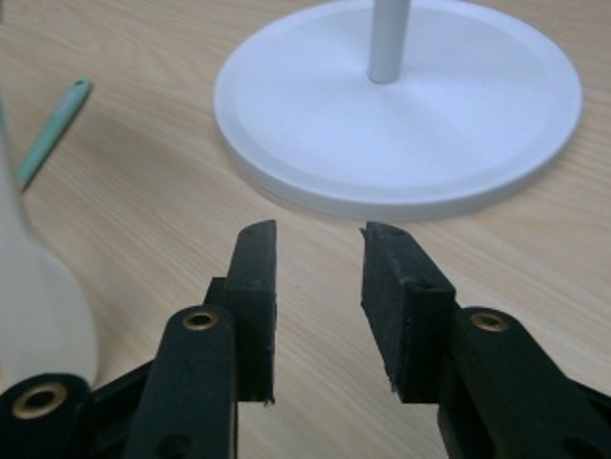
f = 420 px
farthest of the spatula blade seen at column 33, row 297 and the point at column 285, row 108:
point at column 285, row 108
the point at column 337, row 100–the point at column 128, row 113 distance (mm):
137
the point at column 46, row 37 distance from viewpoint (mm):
347
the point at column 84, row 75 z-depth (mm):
304
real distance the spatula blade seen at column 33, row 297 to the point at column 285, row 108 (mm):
160
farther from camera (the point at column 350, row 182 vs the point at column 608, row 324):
point at column 350, row 182
